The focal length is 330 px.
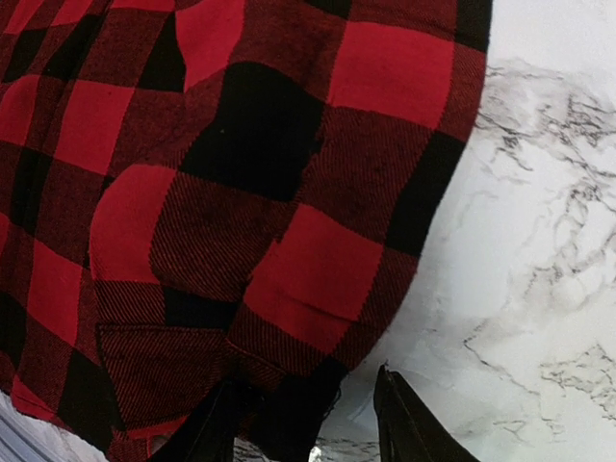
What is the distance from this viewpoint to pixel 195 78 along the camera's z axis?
10.0 centimetres

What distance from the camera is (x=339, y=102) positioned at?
0.324 ft

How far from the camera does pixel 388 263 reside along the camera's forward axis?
92mm

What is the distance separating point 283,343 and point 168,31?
0.132 meters

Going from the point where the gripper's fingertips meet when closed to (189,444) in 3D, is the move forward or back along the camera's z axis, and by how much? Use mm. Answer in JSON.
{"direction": "back", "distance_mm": 35}

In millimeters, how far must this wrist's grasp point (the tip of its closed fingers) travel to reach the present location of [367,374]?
21

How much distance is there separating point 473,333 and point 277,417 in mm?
66

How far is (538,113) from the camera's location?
0.089m

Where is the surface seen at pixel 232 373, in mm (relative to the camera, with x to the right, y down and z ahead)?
(-21, 44, 93)

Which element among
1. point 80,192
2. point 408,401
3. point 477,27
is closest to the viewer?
point 408,401

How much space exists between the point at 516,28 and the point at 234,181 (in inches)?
4.66

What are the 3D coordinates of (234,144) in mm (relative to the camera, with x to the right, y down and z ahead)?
(-18, -23, 86)

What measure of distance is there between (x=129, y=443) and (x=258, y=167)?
0.112m

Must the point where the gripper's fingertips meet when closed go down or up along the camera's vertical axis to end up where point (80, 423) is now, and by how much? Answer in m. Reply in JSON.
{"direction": "down", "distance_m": 0.036}

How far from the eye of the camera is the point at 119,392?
7.8 cm

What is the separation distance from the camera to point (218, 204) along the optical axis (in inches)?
3.39

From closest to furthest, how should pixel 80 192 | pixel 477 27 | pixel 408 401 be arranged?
pixel 408 401 < pixel 477 27 < pixel 80 192

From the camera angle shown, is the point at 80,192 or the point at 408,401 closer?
the point at 408,401

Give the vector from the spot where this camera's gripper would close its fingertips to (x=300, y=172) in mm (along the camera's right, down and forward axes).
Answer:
(-1, -68, 4)

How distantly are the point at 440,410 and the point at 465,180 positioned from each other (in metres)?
0.075

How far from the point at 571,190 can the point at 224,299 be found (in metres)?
0.118

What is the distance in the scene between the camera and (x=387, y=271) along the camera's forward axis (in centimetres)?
9.2

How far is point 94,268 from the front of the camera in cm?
8.4

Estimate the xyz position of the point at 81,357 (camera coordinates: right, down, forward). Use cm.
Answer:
(-9.5, 5.6, 11.5)

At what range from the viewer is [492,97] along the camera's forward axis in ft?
0.306

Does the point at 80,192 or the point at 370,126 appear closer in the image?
the point at 370,126
